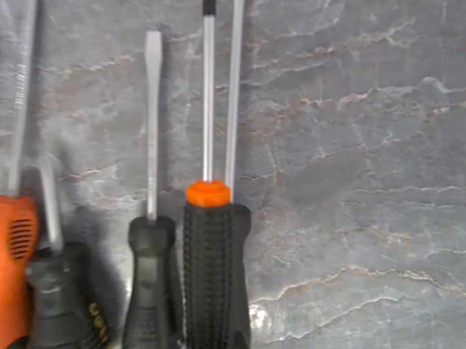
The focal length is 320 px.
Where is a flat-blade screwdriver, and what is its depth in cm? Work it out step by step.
Position in the image: (150, 326)
Opposite edges: (129, 226), (174, 229)
Span in pixels = √((174 − 129)² + (229 − 226)²) = 45 px
True span ≈ 1.9 cm
Distance = focal length × true span ÷ span in pixels = 320 × 1.9 ÷ 45 = 13.5 cm
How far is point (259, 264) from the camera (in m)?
0.15
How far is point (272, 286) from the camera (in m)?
0.15
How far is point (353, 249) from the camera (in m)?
0.15
